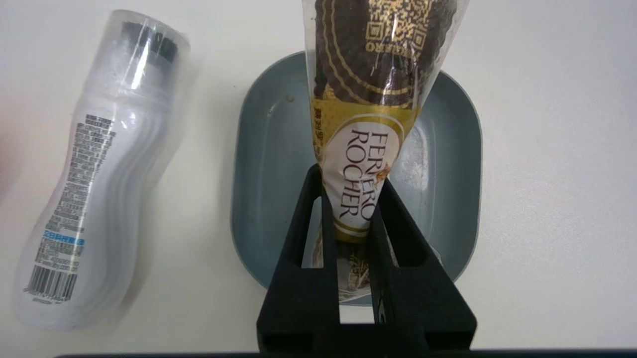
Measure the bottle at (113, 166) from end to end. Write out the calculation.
Actual span ~ 15.5 cm
Edge pixels: (53, 329), (166, 24)
Span in pixels = sqrt((166 - 53)**2 + (329 - 24)**2) = 325 px
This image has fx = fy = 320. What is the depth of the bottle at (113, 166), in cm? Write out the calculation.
Depth = focal length * actual span / span in pixels = 320 * 15.5 / 325 = 15.3 cm
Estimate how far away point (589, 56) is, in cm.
21.2
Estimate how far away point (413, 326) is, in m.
0.066
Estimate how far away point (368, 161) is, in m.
0.088
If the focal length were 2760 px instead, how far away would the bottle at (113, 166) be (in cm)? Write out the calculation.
Depth = focal length * actual span / span in pixels = 2760 * 15.5 / 325 = 131.6 cm
